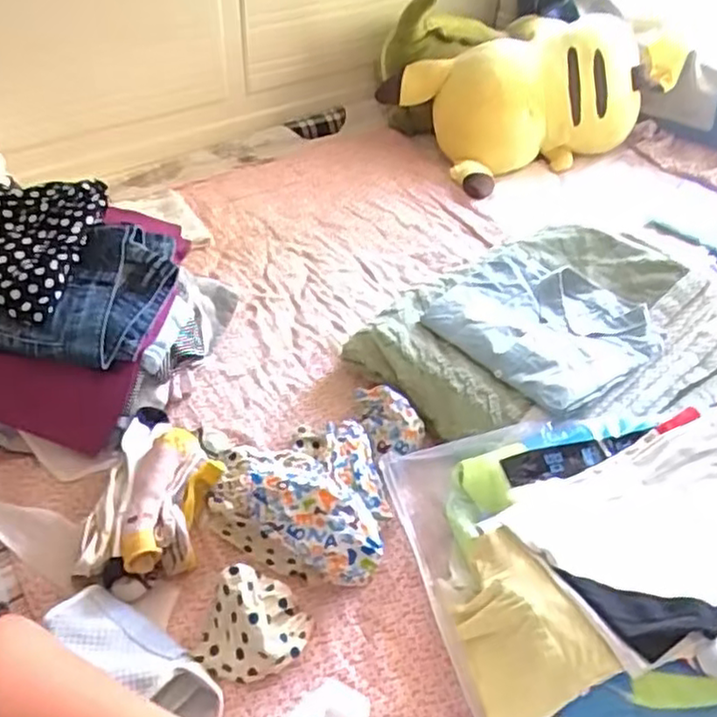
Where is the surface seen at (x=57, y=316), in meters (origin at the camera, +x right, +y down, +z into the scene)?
(-0.368, -0.051, 0.834)

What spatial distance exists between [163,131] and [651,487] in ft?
3.792

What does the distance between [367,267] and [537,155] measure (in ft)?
1.857

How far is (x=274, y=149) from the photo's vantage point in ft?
5.134

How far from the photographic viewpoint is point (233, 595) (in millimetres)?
729

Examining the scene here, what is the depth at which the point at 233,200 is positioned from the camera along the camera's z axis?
138.3 centimetres

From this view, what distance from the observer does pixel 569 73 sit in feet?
4.826

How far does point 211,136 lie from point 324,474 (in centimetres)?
95.1

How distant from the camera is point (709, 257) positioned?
1373 millimetres

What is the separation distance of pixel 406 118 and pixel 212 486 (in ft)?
3.667

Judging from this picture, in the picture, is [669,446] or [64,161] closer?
[669,446]

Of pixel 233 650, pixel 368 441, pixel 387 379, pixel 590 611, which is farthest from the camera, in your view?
pixel 387 379

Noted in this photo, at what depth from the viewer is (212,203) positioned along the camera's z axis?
53.86 inches

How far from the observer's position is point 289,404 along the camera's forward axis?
3.358ft

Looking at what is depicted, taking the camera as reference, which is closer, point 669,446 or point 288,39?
point 669,446

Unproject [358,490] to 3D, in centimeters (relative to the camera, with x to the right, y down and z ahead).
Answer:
(-0.1, 16.2, 84.0)

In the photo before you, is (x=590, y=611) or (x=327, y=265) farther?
(x=327, y=265)

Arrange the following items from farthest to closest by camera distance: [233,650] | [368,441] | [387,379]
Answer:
[387,379] → [368,441] → [233,650]

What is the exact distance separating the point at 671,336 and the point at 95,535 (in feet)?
2.749

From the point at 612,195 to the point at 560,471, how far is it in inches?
37.45

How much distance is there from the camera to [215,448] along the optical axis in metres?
0.919

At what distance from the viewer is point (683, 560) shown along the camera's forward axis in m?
0.703

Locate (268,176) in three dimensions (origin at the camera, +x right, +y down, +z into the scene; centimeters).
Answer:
(-19.6, -39.8, 148.9)
